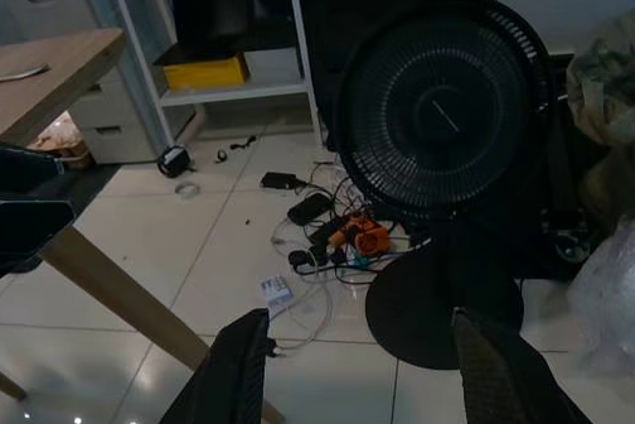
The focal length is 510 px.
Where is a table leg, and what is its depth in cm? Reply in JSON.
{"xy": [72, 254], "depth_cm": 53.7}
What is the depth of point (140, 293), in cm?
64.0
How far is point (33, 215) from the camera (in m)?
0.158
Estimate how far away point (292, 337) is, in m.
1.061
